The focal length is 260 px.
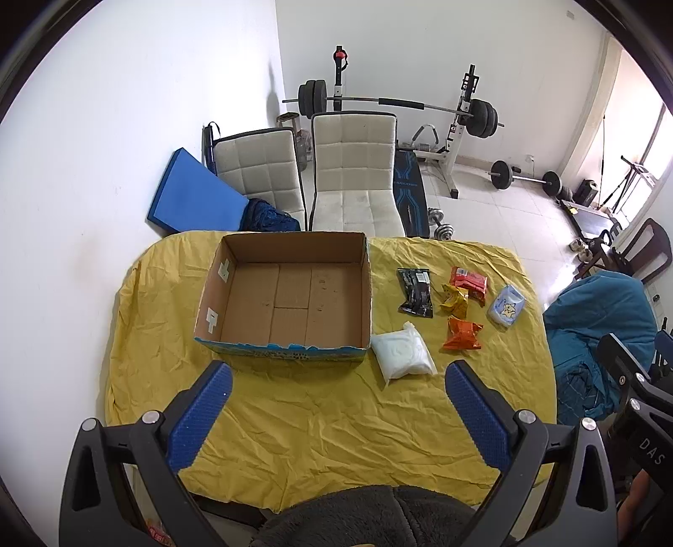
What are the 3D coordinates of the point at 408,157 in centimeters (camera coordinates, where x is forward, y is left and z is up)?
(177.9, -54.7, 98.7)

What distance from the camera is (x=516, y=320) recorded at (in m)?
0.533

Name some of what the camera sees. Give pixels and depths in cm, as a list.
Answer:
- black packet (415, 291): 57.3 cm
- white pouch (402, 354): 46.7 cm
- red packet (469, 281): 57.5 cm
- yellow tablecloth (328, 425): 43.8 cm
- orange packet (463, 335): 48.7 cm
- pale blue pack (507, 309): 52.6 cm

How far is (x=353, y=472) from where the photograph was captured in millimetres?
392

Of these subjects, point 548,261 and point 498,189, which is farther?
point 498,189

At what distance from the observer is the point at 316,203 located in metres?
1.194

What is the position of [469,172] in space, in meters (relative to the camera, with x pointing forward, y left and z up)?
(2.084, -1.264, 1.088)

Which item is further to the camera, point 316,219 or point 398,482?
point 316,219

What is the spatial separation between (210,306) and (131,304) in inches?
11.43

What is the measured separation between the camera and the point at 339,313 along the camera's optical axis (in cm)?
55.5

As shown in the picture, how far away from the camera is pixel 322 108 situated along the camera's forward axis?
147.0cm

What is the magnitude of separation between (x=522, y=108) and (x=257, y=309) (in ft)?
8.649

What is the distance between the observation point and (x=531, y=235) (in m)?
1.662

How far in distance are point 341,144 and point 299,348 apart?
0.986 metres

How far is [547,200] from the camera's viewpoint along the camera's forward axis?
194.7cm

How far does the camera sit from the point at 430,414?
0.445 metres

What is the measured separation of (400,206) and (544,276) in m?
1.207
